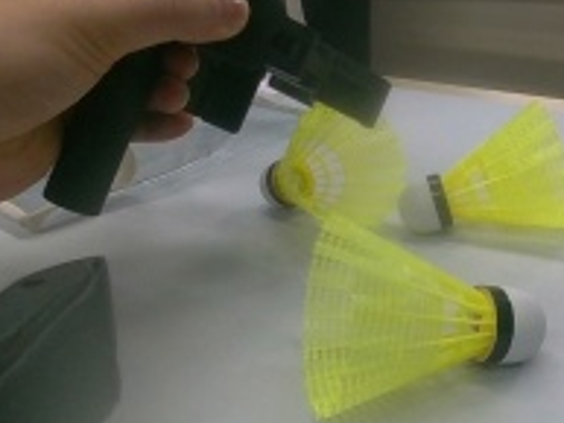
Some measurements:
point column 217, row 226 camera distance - 34 centimetres
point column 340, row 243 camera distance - 19 centimetres
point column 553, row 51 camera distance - 155 centimetres
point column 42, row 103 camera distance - 22 centimetres
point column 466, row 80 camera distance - 175 centimetres
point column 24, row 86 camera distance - 21 centimetres
